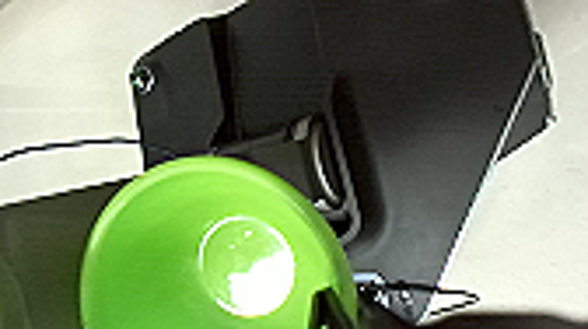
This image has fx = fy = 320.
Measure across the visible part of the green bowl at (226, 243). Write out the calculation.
Actual span ≈ 12.1 cm
Opposite edges: (89, 243), (337, 243)
Apparent span = 337 - 89 = 248 px
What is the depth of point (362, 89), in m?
0.406
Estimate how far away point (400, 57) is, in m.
0.391
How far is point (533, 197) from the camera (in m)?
0.590
